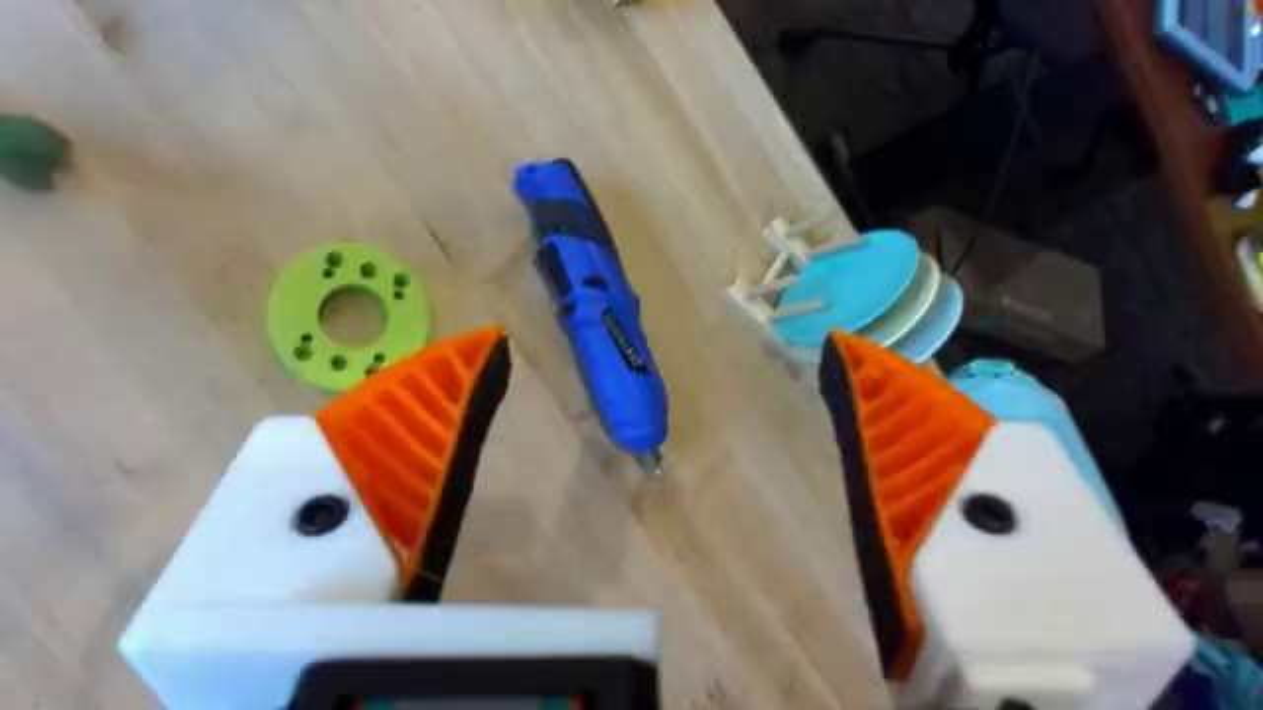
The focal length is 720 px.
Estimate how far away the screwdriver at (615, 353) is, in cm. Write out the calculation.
True size ~ 21.9 cm
Opposite edges: (542, 163), (658, 465)
Size in the image = sqrt((658 - 542)**2 + (465 - 163)**2) = 324 px
Distance = focal length * true size / size in the image = 720 * 21.9 / 324 = 48.7 cm
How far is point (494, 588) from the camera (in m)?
0.455
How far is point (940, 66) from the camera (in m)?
2.072
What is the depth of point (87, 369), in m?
0.381
